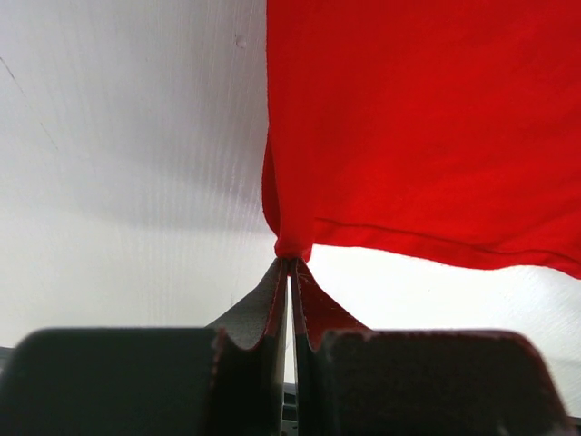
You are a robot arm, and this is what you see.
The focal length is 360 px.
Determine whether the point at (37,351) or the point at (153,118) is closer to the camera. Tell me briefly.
The point at (37,351).
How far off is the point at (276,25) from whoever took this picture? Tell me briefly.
Around 10.4 cm.
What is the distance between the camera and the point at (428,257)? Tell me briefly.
16.8 cm.
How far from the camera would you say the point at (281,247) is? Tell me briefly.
About 15.1 cm.
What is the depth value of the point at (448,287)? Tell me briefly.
Looks like 18.9 cm.
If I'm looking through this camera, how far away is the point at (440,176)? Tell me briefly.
I'd estimate 14.1 cm.
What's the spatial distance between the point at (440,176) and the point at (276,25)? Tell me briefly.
Somewhere around 8.3 cm.
